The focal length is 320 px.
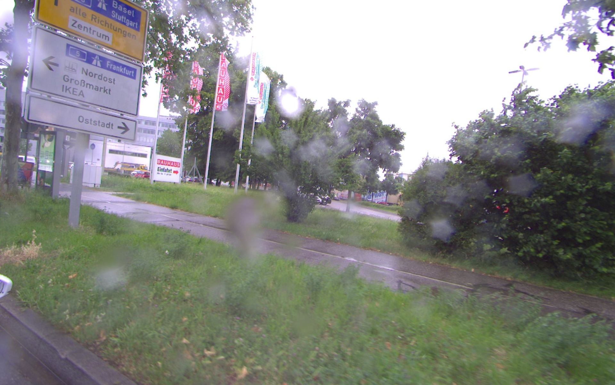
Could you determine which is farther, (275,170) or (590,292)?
(275,170)

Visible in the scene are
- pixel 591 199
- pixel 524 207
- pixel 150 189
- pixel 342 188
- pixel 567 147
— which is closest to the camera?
pixel 591 199

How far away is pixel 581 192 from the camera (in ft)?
22.3

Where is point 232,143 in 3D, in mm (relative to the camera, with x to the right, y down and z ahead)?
(-11806, -8534, 49004)

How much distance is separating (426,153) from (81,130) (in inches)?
363

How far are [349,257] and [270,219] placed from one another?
6.43 metres

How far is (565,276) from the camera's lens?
7685 millimetres

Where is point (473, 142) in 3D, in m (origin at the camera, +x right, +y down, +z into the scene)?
(4.50, -1.54, 8.66)

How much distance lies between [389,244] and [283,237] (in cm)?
344

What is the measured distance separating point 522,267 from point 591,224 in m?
1.92

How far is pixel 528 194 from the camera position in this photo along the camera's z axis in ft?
25.8

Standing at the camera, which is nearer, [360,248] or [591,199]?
[591,199]

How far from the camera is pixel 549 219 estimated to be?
26.5 feet

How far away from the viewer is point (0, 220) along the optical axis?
6583mm

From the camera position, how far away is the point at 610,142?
6.96 metres

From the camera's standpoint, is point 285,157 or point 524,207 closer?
point 524,207

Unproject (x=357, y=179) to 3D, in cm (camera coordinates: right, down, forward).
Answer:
(200, -85, 1290)

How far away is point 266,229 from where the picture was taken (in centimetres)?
1132

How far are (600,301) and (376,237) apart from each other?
6.18 m

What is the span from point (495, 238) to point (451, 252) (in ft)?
4.87

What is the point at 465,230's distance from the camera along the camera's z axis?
359 inches

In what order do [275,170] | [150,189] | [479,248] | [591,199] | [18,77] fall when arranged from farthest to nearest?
[150,189]
[275,170]
[479,248]
[591,199]
[18,77]

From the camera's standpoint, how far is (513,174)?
25.9 feet
